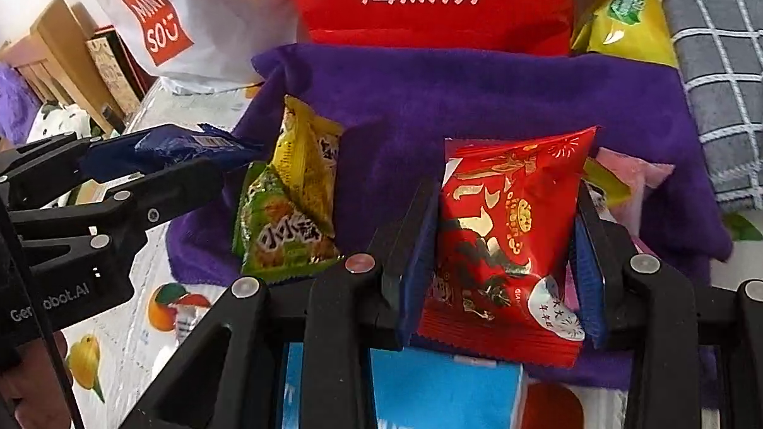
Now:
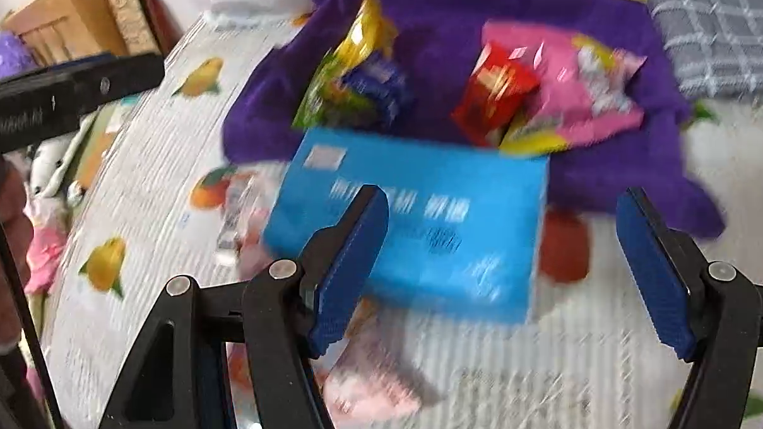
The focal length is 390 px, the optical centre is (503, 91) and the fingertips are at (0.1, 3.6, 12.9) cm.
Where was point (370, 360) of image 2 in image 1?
out of view
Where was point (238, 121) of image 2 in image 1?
[176, 244]
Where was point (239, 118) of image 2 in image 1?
[178, 236]
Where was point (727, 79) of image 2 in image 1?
out of view
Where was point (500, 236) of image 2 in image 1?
out of view
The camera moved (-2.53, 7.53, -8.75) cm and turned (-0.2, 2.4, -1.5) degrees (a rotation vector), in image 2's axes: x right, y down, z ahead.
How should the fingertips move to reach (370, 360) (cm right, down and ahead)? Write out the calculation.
In image 1: out of view, so can't triangulate
Depth ≈ 16.9 cm
Right of the camera ≈ -7.4 cm
Down from the camera ≈ 14.9 cm
Offset = (right, down, depth) − fingertips = (-7.4, 14.9, 16.9) − (0.1, 3.6, 12.9) = (-7.5, 11.3, 4.0) cm
Is that point where the fingertips would close? no
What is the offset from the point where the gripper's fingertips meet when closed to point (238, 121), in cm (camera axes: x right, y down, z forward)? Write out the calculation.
In image 1: (176, 244)
Lens distortion: too large to triangulate
Depth ≈ 26.1 cm
Right of the camera ≈ -21.3 cm
Down from the camera ≈ 2.4 cm
Offset = (right, down, depth) − fingertips = (-21.3, 2.4, 26.1) − (0.1, 3.6, 12.9) = (-21.4, -1.2, 13.2) cm
Is that point where the fingertips would close? no
